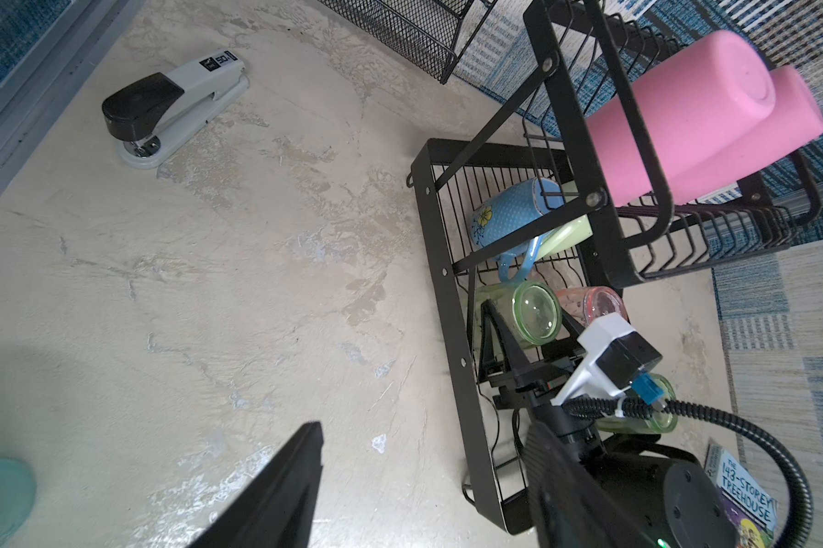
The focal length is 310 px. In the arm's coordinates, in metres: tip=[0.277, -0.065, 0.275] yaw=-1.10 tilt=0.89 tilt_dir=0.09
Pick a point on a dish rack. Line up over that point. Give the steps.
Dish rack: at (603, 50)
Where the gripper would land: (319, 398)
Gap right in the image ≈ 0.110 m
Gap up in the image ≈ 0.191 m
Image right, in the arm's axes = (cos(yaw), sin(yaw)) = (cos(-1.10), sin(-1.10)) = (0.454, -0.891)
Image up, in the arm's axes = (-sin(yaw), cos(yaw)) = (0.891, 0.454)
Move = gap right · image right + gap up · image up = 0.110 · (0.454, -0.891) + 0.191 · (0.891, 0.454) = (0.220, -0.011) m
New position = tip + move = (0.277, -0.065) + (0.220, -0.011) = (0.497, -0.076) m
Length of the move = √(0.220² + (-0.011)²) = 0.220 m
Lined up before moving (within 0.02 m)? 0.220 ≥ 0.02, so no
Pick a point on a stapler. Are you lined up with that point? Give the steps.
Stapler: at (163, 107)
Where the gripper would land: (319, 398)
Gap right in the image ≈ -0.169 m
Gap up in the image ≈ 0.237 m
Image right, in the arm's axes = (cos(yaw), sin(yaw)) = (cos(-1.10), sin(-1.10)) = (0.454, -0.891)
Image up, in the arm's axes = (-sin(yaw), cos(yaw)) = (0.891, 0.454)
Move = gap right · image right + gap up · image up = -0.169 · (0.454, -0.891) + 0.237 · (0.891, 0.454) = (0.134, 0.258) m
New position = tip + move = (0.277, -0.065) + (0.134, 0.258) = (0.411, 0.193) m
Length of the move = √(0.134² + 0.258²) = 0.291 m
Lined up (within 0.02 m)? 0.291 ≥ 0.02, so no
